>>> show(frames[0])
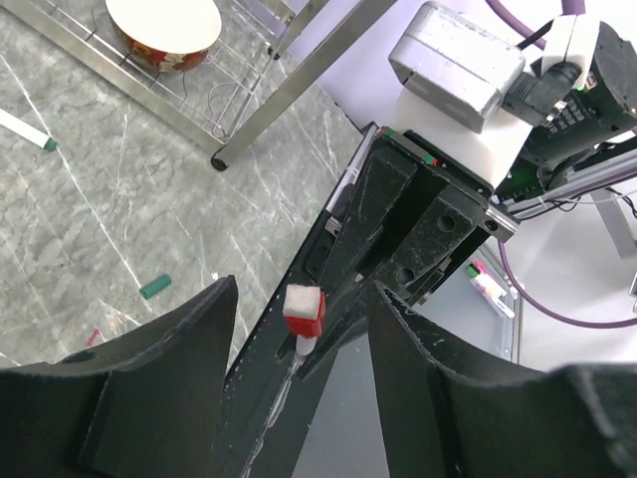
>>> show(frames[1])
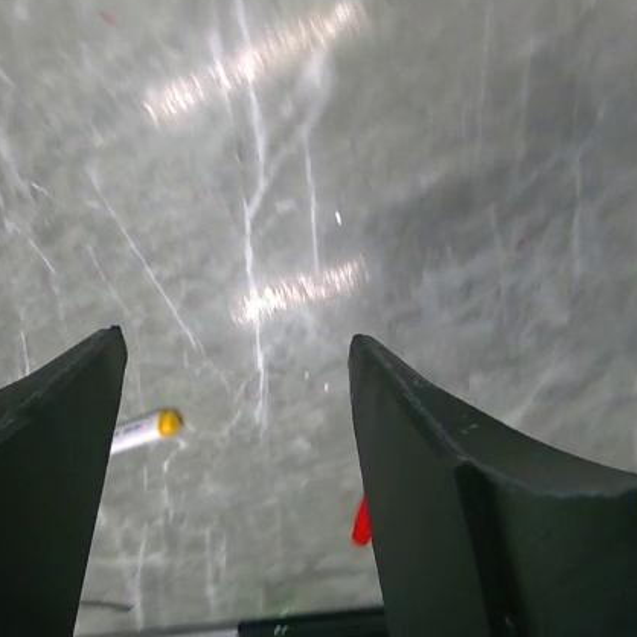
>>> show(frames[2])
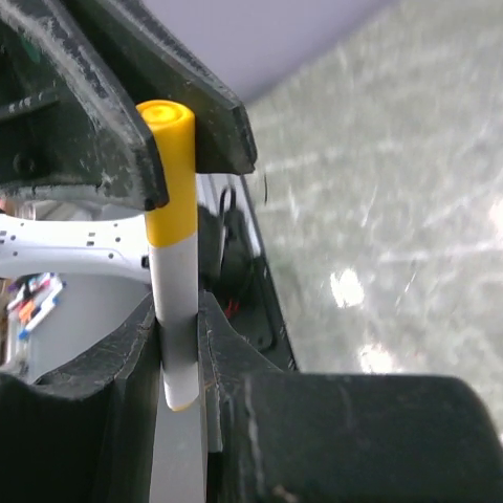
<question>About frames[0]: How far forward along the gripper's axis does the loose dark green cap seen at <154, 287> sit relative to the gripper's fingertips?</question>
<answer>about 5.1 inches</answer>
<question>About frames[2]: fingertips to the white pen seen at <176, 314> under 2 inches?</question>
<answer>yes</answer>
